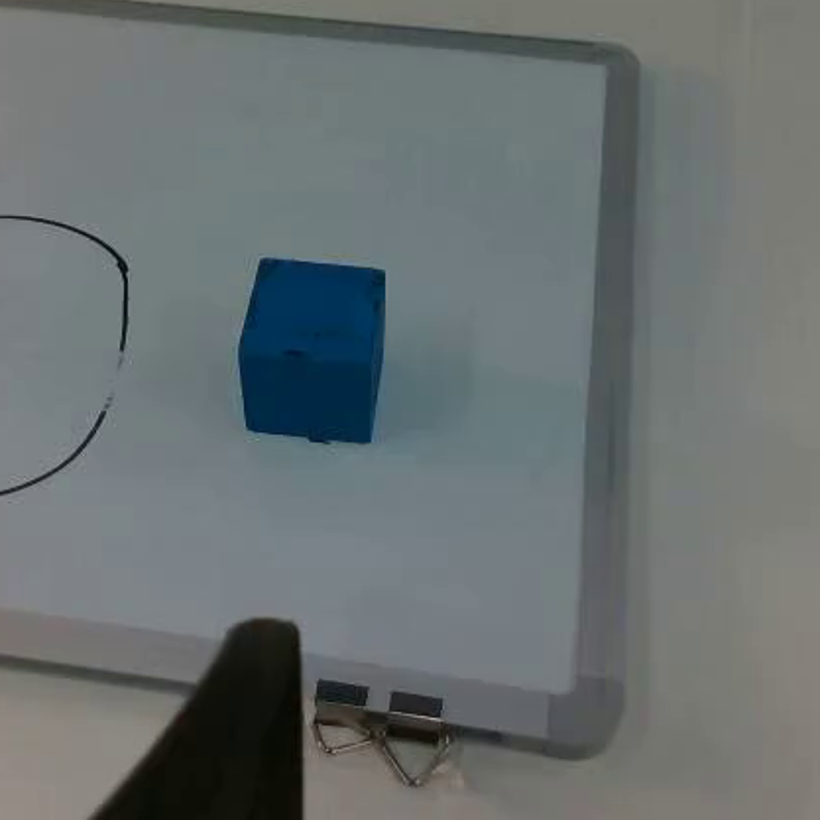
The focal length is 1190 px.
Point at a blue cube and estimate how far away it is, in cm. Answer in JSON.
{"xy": [311, 351], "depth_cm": 43.0}
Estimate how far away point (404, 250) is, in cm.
53.9
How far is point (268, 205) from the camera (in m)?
0.559
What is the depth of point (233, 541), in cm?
44.0
